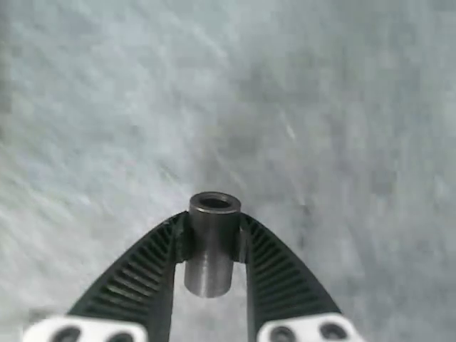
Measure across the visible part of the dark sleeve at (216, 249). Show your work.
Actual size ≈ 3.9 cm
Opposite edges: (213, 297), (221, 192)
Apparent size = √((221 − 213)² + (297 − 192)²) = 105 px
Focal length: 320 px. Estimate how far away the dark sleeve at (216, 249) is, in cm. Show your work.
Distance = focal length × actual size / apparent size = 320 × 3.9 / 105 = 11.9 cm
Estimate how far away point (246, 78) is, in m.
0.129
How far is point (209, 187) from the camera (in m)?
0.140
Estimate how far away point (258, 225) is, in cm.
11.8
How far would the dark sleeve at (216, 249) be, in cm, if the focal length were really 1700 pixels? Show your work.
Distance = focal length × actual size / apparent size = 1700 × 3.9 / 105 = 63.1 cm
